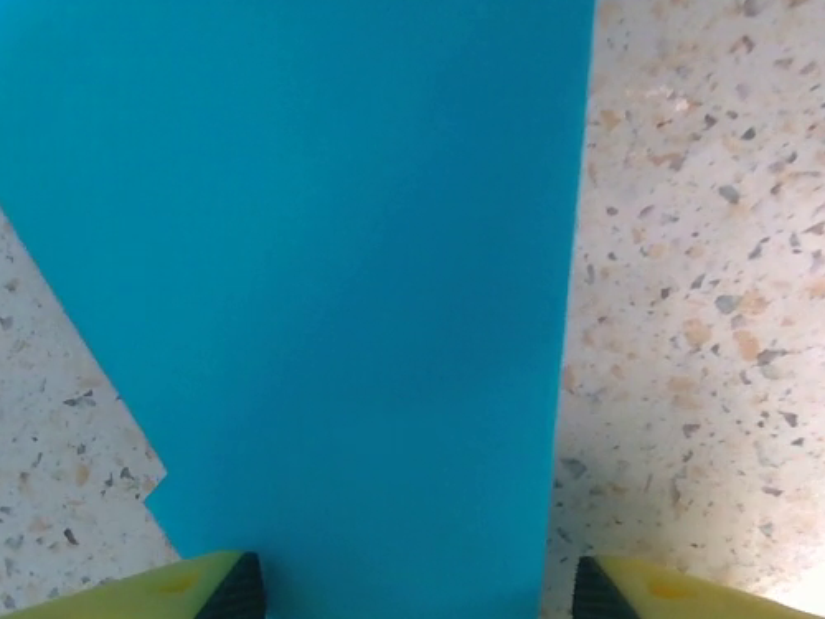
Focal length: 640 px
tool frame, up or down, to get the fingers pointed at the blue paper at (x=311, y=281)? The gripper should go up.
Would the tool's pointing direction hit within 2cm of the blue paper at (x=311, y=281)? nope
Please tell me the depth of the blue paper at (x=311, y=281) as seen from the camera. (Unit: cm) Somewhere near 10.8cm.
